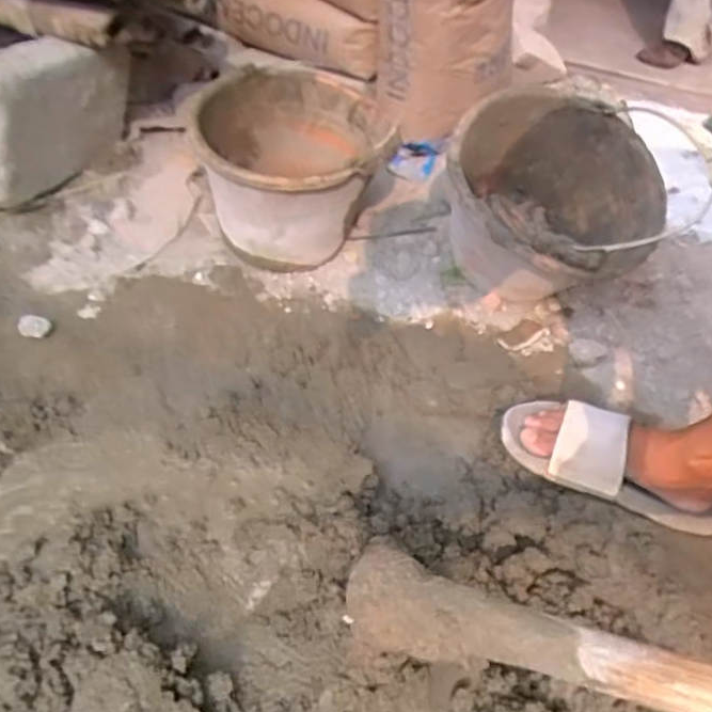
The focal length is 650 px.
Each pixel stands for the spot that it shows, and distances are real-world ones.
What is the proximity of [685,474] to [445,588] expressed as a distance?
0.37m

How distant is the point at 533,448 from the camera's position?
0.73m

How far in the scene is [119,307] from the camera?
2.949ft

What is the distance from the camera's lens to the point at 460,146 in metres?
0.86

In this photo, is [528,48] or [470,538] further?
[528,48]

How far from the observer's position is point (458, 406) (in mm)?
813

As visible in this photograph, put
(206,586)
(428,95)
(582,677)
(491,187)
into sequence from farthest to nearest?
(428,95) → (491,187) → (206,586) → (582,677)

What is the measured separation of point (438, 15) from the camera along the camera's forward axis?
107.8 cm

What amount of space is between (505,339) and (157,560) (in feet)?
1.74

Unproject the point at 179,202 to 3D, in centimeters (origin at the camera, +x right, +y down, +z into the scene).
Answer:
(-28.4, -24.7, 106.2)

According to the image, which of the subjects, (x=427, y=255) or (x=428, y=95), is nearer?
(x=427, y=255)

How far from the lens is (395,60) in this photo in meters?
1.18

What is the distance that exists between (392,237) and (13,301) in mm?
568

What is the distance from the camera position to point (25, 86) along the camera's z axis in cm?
92.0

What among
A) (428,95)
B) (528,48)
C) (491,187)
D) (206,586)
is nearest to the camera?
(206,586)

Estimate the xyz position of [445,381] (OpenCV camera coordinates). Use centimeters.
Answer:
(11.5, 3.3, 83.6)

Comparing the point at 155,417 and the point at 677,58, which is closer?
the point at 155,417

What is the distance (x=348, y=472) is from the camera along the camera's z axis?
76.4 centimetres

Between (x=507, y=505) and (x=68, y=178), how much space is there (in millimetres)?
872

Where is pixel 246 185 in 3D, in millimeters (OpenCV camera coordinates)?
(-138, -213, 827)

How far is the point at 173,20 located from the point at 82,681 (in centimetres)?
106.7

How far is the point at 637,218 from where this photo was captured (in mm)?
882

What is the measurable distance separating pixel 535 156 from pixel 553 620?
74.2 centimetres
